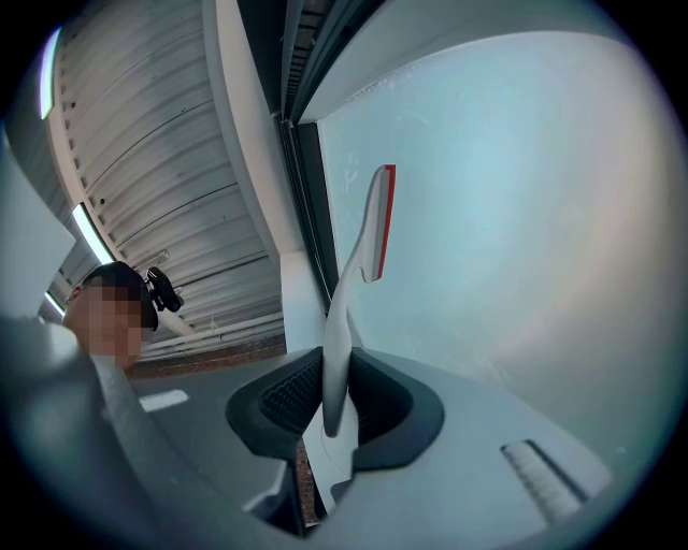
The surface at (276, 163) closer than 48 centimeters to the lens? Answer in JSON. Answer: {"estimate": false}
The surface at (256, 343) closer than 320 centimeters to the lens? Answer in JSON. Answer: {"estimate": true}
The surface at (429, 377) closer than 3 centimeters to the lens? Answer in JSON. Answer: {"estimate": false}
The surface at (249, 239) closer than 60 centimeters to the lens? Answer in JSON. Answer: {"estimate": false}
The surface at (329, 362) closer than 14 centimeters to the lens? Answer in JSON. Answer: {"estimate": true}
